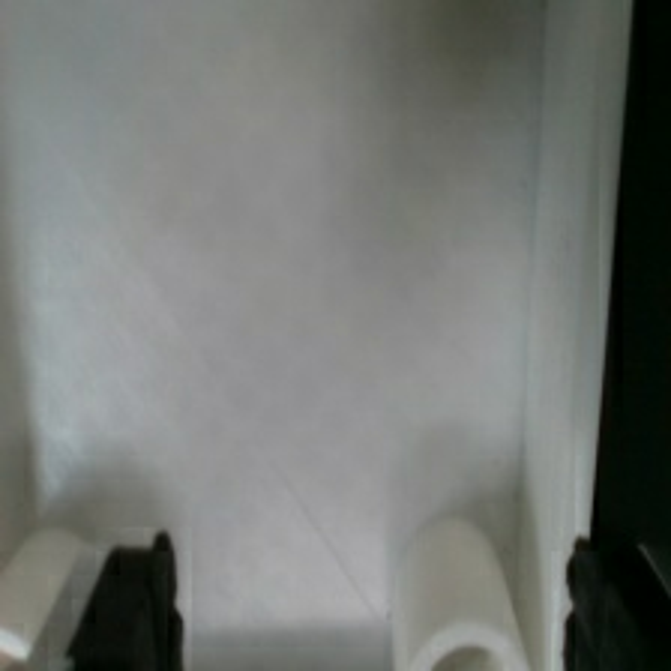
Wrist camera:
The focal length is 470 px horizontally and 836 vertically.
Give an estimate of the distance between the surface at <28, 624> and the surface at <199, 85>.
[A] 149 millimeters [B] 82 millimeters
[B] 82 millimeters
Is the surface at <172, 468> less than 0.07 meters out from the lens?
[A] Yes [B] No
[B] No
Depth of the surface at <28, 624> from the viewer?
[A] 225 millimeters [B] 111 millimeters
[B] 111 millimeters
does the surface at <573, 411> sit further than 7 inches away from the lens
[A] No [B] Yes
[A] No
